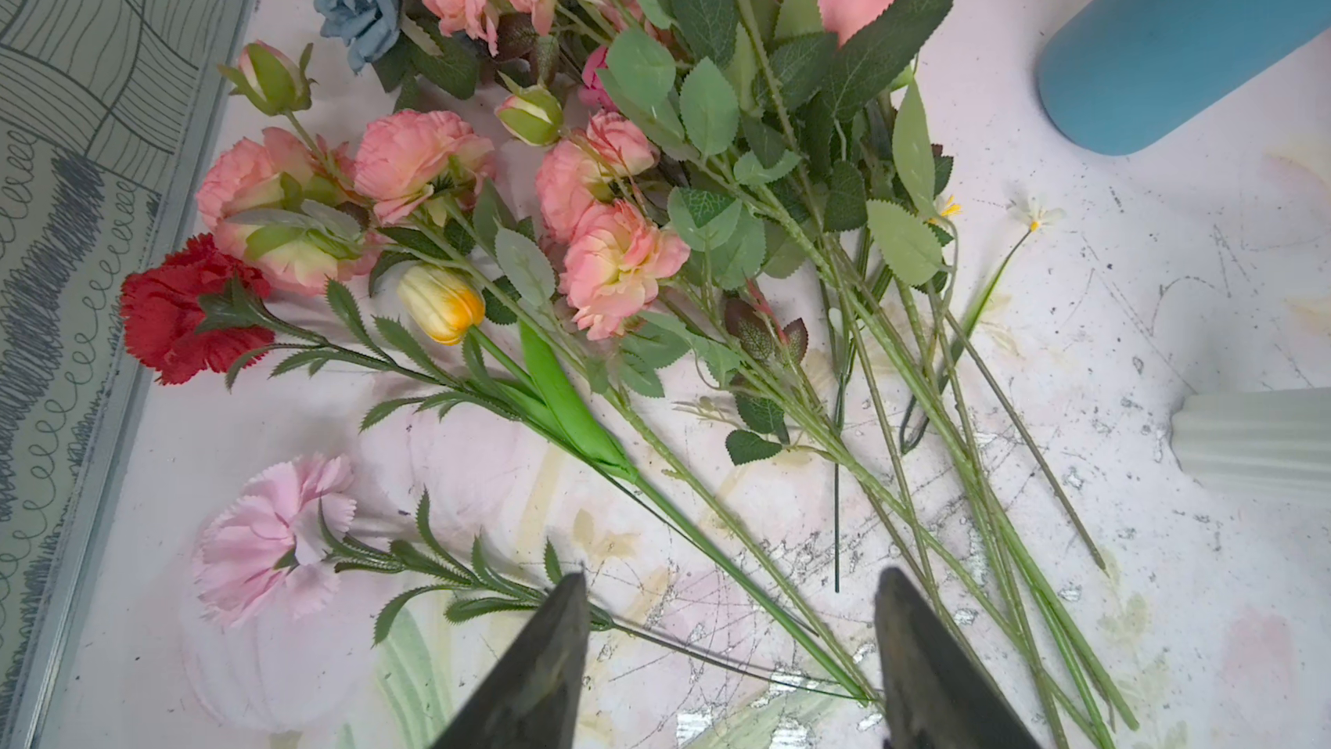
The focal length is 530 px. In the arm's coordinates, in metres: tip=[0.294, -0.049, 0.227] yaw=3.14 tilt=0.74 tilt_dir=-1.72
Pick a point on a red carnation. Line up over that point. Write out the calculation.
Red carnation: at (183, 309)
Going straight down, the gripper lands at: (683, 499)
Offset right in the image ≈ -0.235 m
Offset up in the image ≈ 0.085 m
Image right, in the arm's axes = (cos(yaw), sin(yaw)) = (cos(3.14), sin(3.14)) = (-1.000, 0.002)
Image up, in the arm's axes = (-sin(yaw), cos(yaw)) = (-0.002, -1.000)
Move = offset right × image right + offset up × image up = -0.235 × (-1.000, 0.002) + 0.085 × (-0.002, -1.000) = (0.235, -0.085) m
New position = tip + move = (0.294, -0.049) + (0.235, -0.085) = (0.529, -0.134) m
Length of the move = √(0.235² + (-0.085)²) = 0.250 m
Lined up before the move (within 0.02 m)? 0.250 ≥ 0.02, so no
